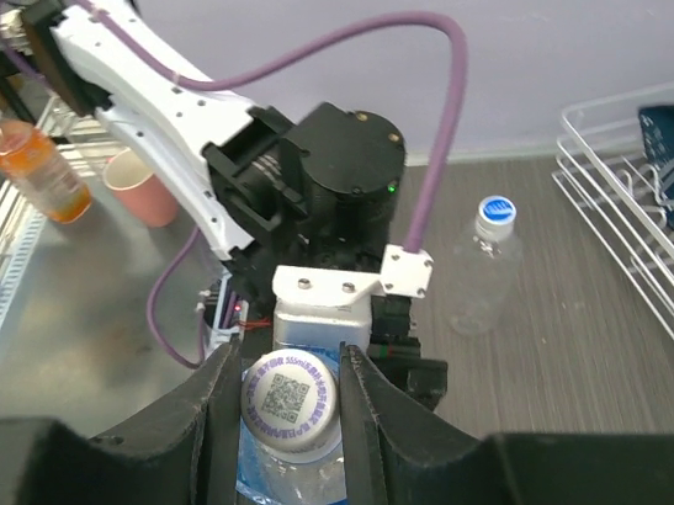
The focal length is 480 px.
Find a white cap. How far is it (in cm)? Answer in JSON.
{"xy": [288, 394], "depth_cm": 14.1}
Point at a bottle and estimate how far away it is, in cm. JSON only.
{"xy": [20, 148], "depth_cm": 67.9}
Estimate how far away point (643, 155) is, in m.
0.65
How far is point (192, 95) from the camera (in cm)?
34.9
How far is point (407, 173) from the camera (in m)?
0.73
